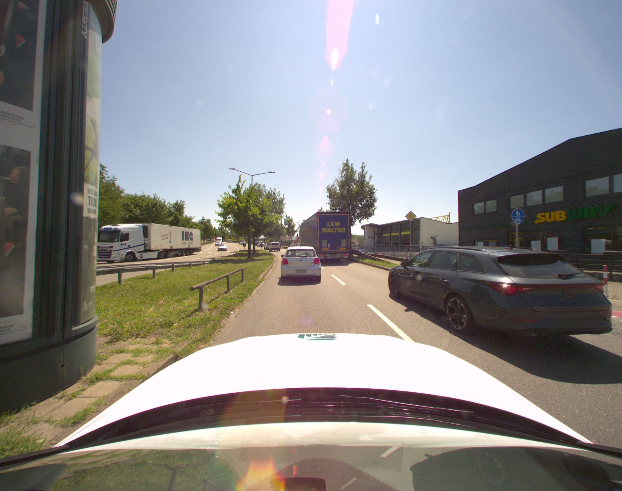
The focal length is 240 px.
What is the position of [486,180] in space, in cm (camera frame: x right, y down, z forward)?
(1550, -569, 2081)

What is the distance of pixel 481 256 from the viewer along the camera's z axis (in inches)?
150

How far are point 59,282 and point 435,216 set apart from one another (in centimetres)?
4448

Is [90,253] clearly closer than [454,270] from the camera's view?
Yes

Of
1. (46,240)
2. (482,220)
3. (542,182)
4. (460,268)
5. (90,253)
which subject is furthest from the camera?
(482,220)

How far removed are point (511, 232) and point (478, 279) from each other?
23644 mm

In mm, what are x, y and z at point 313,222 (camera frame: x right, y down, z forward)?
(197, -1777, 18636)

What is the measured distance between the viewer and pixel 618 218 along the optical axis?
1304cm

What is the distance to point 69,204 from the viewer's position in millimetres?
2365

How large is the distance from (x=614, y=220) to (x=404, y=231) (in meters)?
27.2

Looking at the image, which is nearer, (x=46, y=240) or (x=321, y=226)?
(x=46, y=240)

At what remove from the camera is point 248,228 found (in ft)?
72.2

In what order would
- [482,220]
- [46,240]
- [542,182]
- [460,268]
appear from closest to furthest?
[46,240] → [460,268] → [542,182] → [482,220]

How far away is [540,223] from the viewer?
16761mm

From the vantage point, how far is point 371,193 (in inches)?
919

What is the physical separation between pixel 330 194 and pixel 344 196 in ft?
4.91

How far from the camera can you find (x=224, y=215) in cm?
2166

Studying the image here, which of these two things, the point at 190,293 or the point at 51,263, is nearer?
the point at 51,263

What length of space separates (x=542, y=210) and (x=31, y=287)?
78.5 ft

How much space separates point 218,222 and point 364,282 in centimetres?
1800

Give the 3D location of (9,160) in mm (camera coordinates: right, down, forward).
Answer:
(-2527, -706, 2030)

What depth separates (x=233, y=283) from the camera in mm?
9046

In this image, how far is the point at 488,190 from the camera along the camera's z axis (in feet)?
68.1
